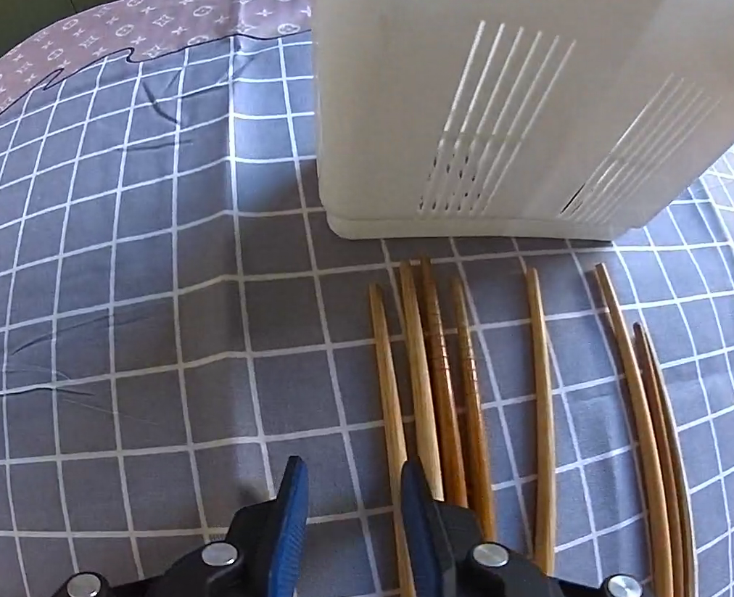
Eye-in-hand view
the white utensil holder seen at (537, 69) z-depth = 8.8 centimetres
the checked tablecloth seen at (81, 292) z-depth = 14.6 centimetres
the point at (496, 264) z-depth = 16.5 centimetres
the point at (468, 463) z-depth = 13.4 centimetres
the point at (294, 177) z-depth = 17.3 centimetres
the point at (476, 222) z-depth = 15.4 centimetres
depth of the point at (598, 553) = 12.4 centimetres
the point at (682, 236)/the point at (299, 25) farther from lens = The point at (299, 25)
